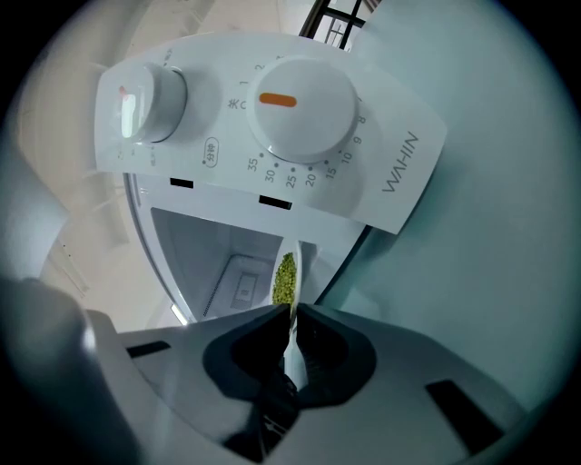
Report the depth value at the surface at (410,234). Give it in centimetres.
8.6 centimetres
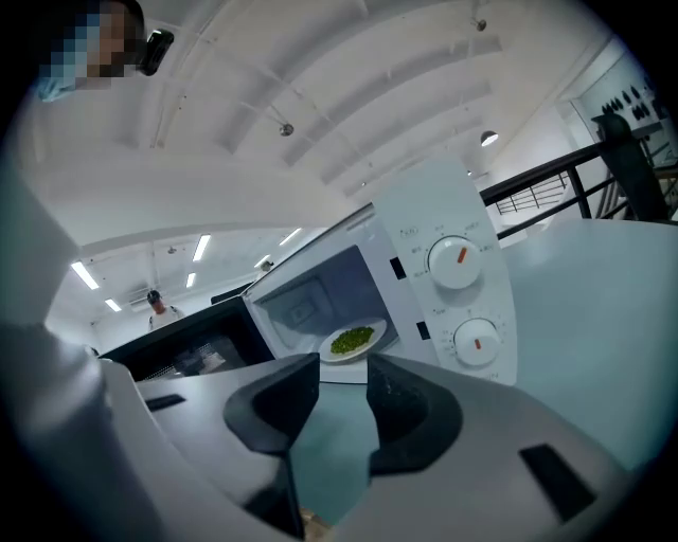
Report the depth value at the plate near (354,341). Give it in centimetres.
30.0 centimetres
